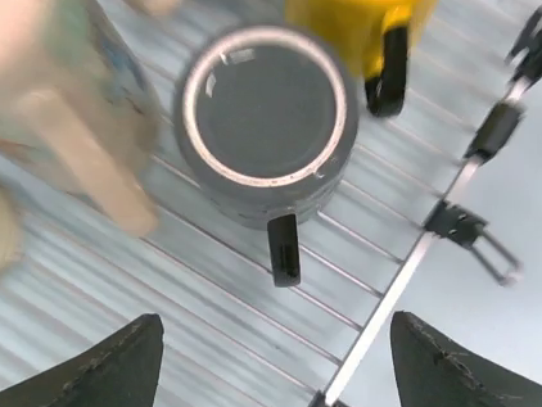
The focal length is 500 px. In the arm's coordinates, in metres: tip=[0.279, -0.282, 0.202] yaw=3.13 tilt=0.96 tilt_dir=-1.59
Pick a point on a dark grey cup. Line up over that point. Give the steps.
Dark grey cup: pixel (267, 114)
Where the gripper would land: (277, 315)
Error right in the picture ≈ -0.003 m
Error up in the picture ≈ 0.091 m
Picture right, in the arm's axes = (cos(yaw), sin(yaw)) = (cos(3.13), sin(3.13)) = (-1.000, 0.012)
Picture up, in the arm's axes = (-sin(yaw), cos(yaw)) = (-0.012, -1.000)
Move = error right × picture right + error up × picture up = -0.003 × (-1.000, 0.012) + 0.091 × (-0.012, -1.000) = (0.002, -0.091) m
Goal = tip + move = (0.279, -0.282) + (0.002, -0.091) = (0.281, -0.373) m
Distance to move = √(0.002² + (-0.091)²) = 0.091 m
Lined up before the move (within 0.02 m)? 0.091 ≥ 0.02, so no
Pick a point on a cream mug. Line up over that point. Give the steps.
Cream mug: pixel (1, 40)
Where the gripper would land: (277, 315)
Error right in the picture ≈ -0.093 m
Error up in the picture ≈ 0.097 m
Picture right, in the arm's axes = (cos(yaw), sin(yaw)) = (cos(3.13), sin(3.13)) = (-1.000, 0.012)
Picture up, in the arm's axes = (-sin(yaw), cos(yaw)) = (-0.012, -1.000)
Move = error right × picture right + error up × picture up = -0.093 × (-1.000, 0.012) + 0.097 × (-0.012, -1.000) = (0.092, -0.098) m
Goal = tip + move = (0.279, -0.282) + (0.092, -0.098) = (0.371, -0.380) m
Distance to move = √(0.092² + (-0.098)²) = 0.134 m
Lined up before the move (within 0.02 m)? 0.134 ≥ 0.02, so no
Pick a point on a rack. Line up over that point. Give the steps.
Rack: pixel (261, 358)
Where the gripper would land: (277, 315)
Error right in the picture ≈ -0.011 m
Error up in the picture ≈ -0.029 m
Picture right, in the arm's axes = (cos(yaw), sin(yaw)) = (cos(3.13), sin(3.13)) = (-1.000, 0.012)
Picture up, in the arm's axes = (-sin(yaw), cos(yaw)) = (-0.012, -1.000)
Move = error right × picture right + error up × picture up = -0.011 × (-1.000, 0.012) + (-0.029) × (-0.012, -1.000) = (0.011, 0.029) m
Goal = tip + move = (0.279, -0.282) + (0.011, 0.029) = (0.290, -0.253) m
Distance to move = √(0.011² + 0.029²) = 0.031 m
Lined up before the move (within 0.02 m)? 0.031 ≥ 0.02, so no
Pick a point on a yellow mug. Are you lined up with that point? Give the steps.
Yellow mug: pixel (370, 4)
Where the gripper would land: (277, 315)
Error right in the picture ≈ 0.045 m
Error up in the picture ≈ 0.147 m
Picture right, in the arm's axes = (cos(yaw), sin(yaw)) = (cos(3.13), sin(3.13)) = (-1.000, 0.012)
Picture up, in the arm's axes = (-sin(yaw), cos(yaw)) = (-0.012, -1.000)
Move = error right × picture right + error up × picture up = 0.045 × (-1.000, 0.012) + 0.147 × (-0.012, -1.000) = (-0.047, -0.146) m
Goal = tip + move = (0.279, -0.282) + (-0.047, -0.146) = (0.232, -0.428) m
Distance to move = √((-0.047)² + (-0.146)²) = 0.153 m
Lined up (within 0.02 m)? 0.153 ≥ 0.02, so no
